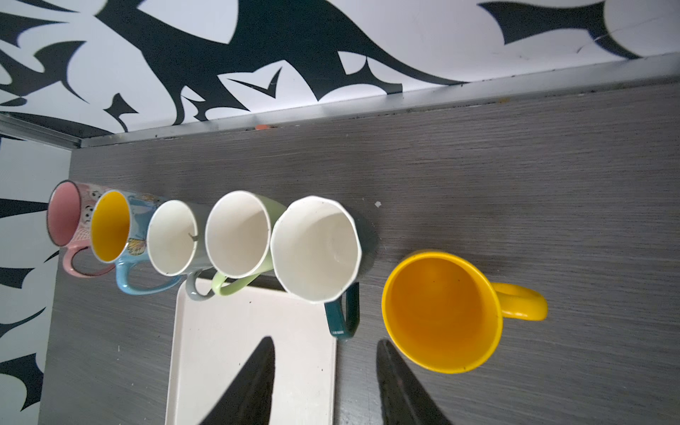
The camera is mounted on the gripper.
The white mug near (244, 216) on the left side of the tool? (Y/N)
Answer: Y
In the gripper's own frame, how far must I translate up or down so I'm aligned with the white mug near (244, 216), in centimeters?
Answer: 3.2 cm down
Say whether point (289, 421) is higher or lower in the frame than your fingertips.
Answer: Lower
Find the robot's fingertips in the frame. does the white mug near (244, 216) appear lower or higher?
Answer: Higher
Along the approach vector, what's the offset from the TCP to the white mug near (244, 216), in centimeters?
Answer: Approx. 17.4 cm
